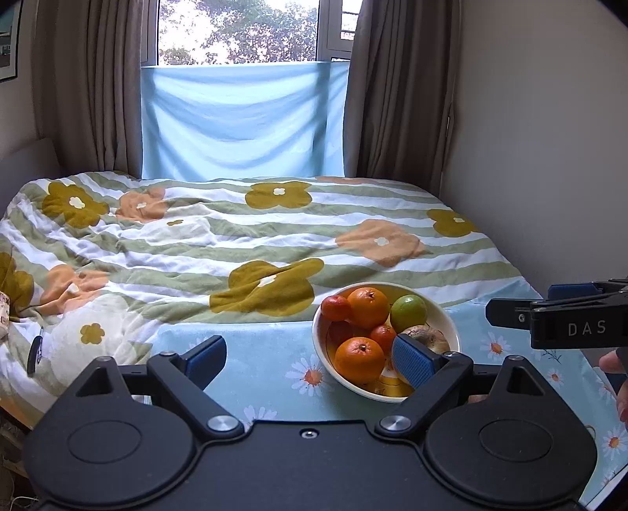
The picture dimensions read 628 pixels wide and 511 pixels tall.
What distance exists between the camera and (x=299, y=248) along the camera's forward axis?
881 millimetres

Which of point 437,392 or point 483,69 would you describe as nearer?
point 437,392

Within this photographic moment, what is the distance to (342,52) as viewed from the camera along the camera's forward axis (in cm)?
121.4

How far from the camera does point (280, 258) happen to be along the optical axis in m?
0.843

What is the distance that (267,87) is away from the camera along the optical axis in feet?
4.201

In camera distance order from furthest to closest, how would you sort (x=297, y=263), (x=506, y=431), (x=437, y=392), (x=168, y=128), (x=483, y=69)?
(x=168, y=128), (x=483, y=69), (x=297, y=263), (x=437, y=392), (x=506, y=431)

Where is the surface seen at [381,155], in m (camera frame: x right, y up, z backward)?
(0.382, 0.616, -1.429)

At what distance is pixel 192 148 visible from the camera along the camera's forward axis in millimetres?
1395

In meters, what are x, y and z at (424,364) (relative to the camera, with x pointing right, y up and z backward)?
(0.046, -0.037, -0.107)

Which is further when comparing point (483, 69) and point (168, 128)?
point (168, 128)

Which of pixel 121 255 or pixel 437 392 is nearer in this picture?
pixel 437 392

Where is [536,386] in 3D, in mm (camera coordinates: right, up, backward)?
(74, -37, -68)

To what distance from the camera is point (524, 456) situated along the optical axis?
40 millimetres

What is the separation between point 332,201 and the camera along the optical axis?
1.123 metres

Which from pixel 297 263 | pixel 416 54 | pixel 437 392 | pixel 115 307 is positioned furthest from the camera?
pixel 416 54

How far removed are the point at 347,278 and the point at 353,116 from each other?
3.198 feet

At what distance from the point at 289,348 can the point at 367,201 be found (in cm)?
91.7

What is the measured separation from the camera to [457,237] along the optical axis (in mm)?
968

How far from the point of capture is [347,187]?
1.230 m

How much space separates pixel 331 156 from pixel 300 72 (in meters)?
0.516

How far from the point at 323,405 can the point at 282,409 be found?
0.047 meters

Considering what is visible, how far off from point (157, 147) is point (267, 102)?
651 millimetres

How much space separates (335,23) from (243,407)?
1.664 m
